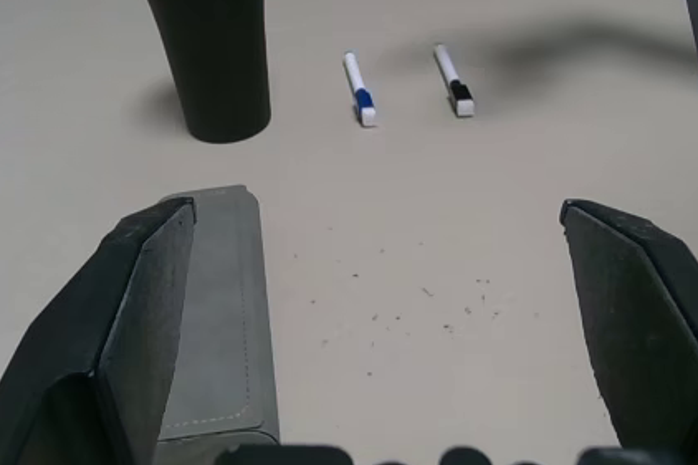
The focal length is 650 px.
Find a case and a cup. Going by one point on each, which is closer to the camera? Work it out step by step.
Case: at (215, 311), depth ≈ 27.9 cm
Cup: at (205, 42), depth ≈ 38.9 cm
Compare the depths: 27.9 < 38.9
Closer: case
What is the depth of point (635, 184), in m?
0.368
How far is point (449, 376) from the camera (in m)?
0.272
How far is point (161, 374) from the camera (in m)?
0.100
